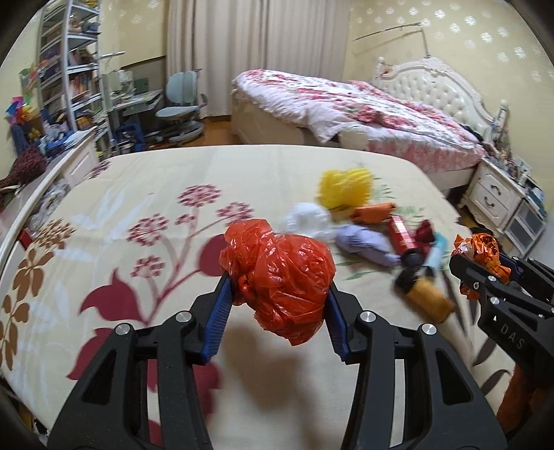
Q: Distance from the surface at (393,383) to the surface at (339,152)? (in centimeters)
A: That's roughly 41.4 cm.
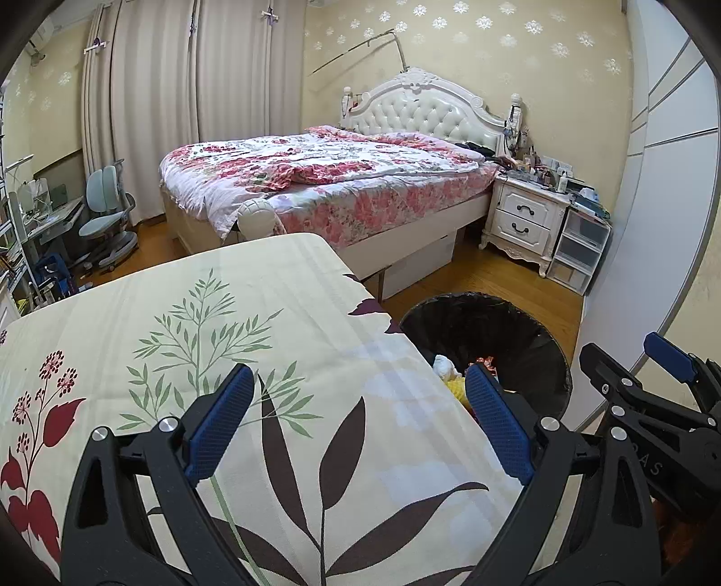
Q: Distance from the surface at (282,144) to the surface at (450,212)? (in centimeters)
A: That's roughly 121.7 cm.
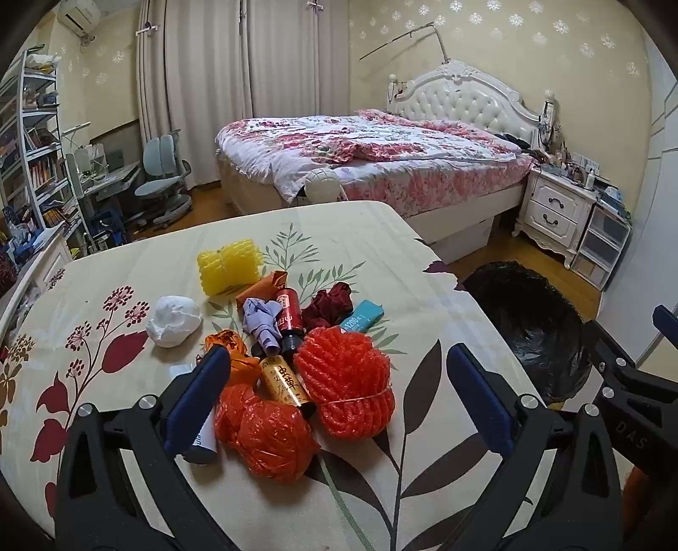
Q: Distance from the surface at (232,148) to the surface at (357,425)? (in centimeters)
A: That's roughly 146.9 cm.
